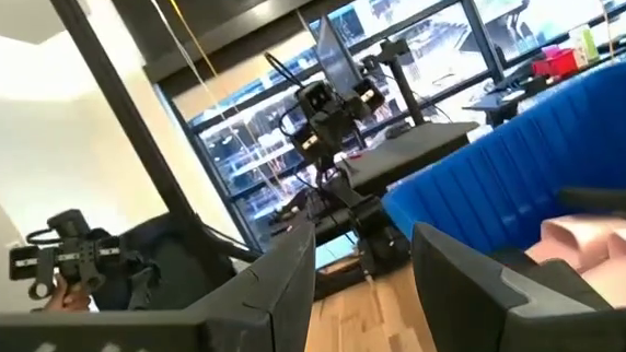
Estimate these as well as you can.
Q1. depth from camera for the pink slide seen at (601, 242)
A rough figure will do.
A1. Maybe 0.42 m.

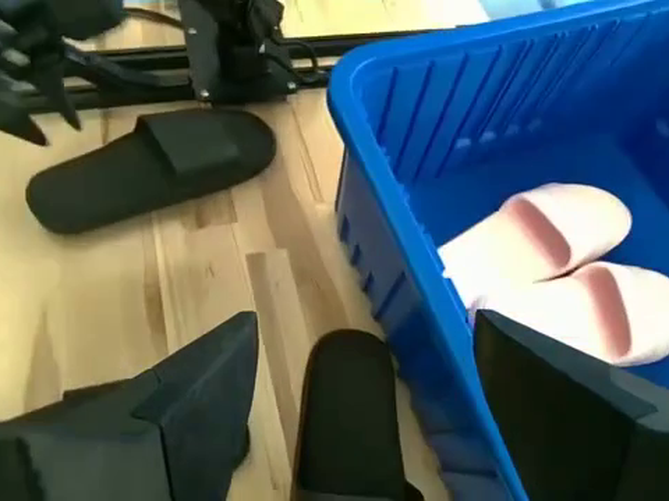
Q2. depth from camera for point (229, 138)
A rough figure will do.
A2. Maybe 0.49 m.

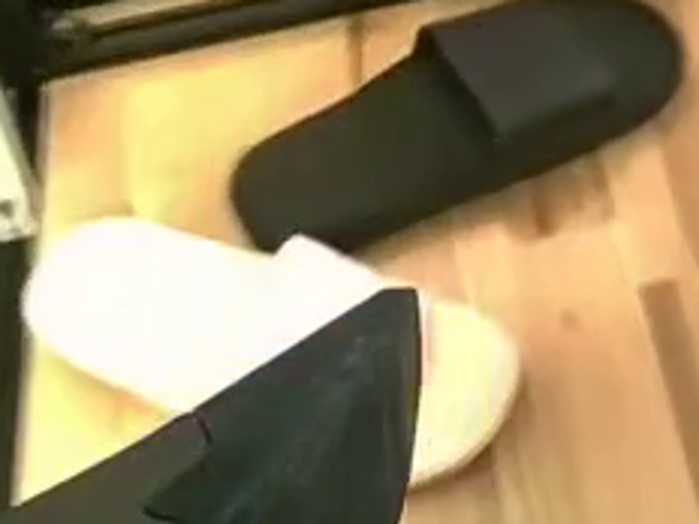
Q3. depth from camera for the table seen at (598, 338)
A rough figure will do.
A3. Maybe 0.48 m.

